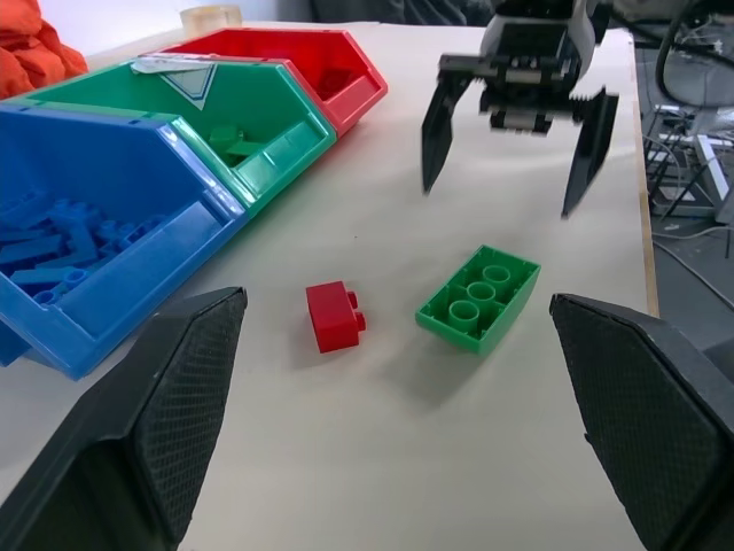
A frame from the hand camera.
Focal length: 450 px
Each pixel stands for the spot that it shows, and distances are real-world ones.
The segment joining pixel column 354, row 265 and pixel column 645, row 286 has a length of 16 cm.
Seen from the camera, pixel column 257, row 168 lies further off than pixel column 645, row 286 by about 4 cm.
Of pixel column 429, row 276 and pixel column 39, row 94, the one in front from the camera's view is pixel column 429, row 276.
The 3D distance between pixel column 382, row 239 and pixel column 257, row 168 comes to 9 cm.
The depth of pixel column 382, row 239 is 28 cm.
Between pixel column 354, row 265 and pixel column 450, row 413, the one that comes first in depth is pixel column 450, row 413.
